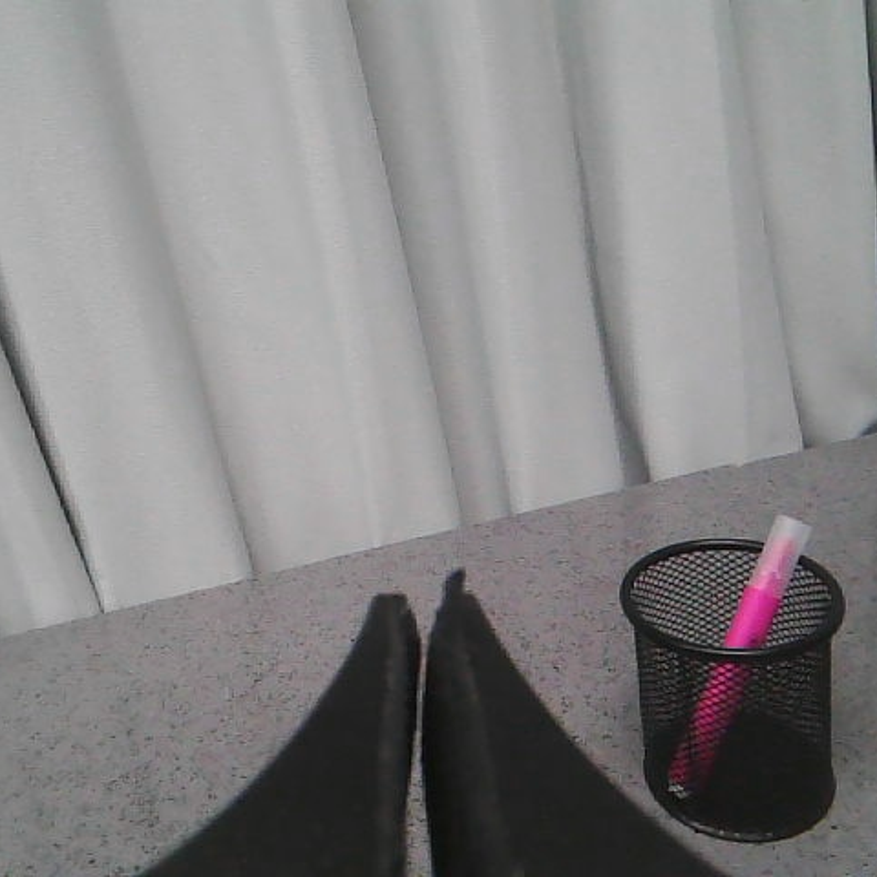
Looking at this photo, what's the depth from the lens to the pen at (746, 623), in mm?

about 390 millimeters

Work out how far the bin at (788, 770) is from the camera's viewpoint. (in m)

about 0.374 meters

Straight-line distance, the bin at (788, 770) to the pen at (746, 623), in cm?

about 5.9 centimeters

